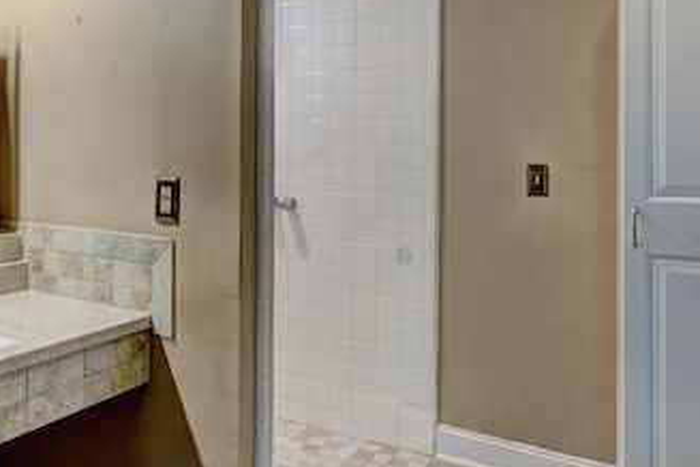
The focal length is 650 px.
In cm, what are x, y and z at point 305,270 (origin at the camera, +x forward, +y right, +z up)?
(300, -22, -16)

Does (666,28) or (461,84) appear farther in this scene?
(461,84)

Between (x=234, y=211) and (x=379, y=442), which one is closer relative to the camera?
(x=234, y=211)

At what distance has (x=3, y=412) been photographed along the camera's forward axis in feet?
4.62

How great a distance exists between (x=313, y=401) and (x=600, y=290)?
4.39 feet

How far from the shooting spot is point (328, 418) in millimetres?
3020

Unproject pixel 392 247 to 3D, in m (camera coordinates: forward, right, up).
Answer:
(2.79, 0.17, -0.05)

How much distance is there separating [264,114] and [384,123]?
1211mm

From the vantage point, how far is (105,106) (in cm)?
173

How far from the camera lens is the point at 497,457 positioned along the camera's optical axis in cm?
268

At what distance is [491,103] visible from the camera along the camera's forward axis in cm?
254

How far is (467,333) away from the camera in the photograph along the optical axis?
270cm

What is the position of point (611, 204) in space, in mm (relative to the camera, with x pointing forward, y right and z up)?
(2376, 896, 113)

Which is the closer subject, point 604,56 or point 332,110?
point 604,56

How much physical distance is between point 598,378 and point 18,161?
2095 millimetres

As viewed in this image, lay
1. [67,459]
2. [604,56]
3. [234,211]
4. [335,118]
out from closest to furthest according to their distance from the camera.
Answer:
[234,211]
[67,459]
[604,56]
[335,118]

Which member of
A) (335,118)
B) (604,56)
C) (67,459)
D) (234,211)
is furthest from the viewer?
(335,118)

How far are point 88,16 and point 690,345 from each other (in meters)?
2.02

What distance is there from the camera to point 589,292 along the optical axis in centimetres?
245

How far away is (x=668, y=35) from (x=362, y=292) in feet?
4.95

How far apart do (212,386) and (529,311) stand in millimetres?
1366

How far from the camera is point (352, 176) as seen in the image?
2.84 metres

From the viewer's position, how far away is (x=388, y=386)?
2.87 metres
